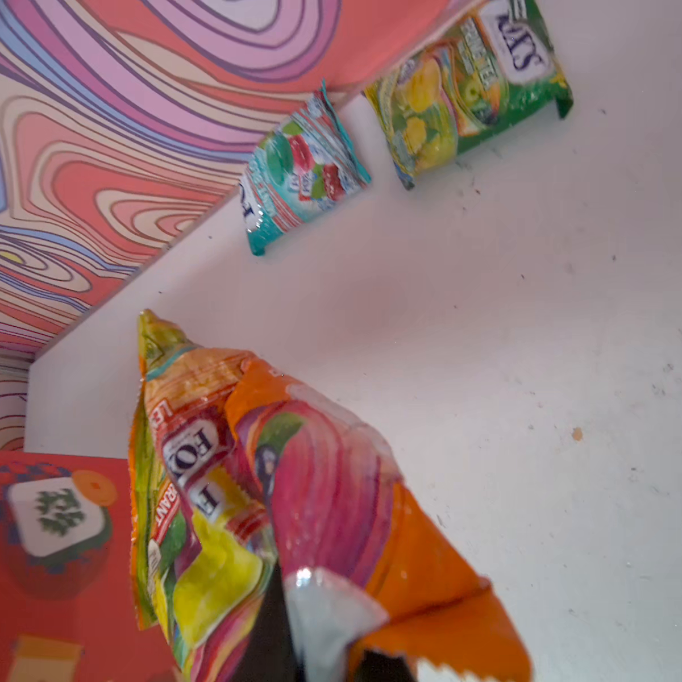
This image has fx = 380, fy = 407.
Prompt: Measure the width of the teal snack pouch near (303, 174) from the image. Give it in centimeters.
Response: 13.2 cm

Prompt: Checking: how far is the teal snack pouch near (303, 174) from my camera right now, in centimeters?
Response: 40.4 cm

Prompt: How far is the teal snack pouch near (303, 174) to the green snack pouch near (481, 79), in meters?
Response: 0.178 m

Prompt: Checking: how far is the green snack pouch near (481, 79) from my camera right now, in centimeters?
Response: 30.6 cm

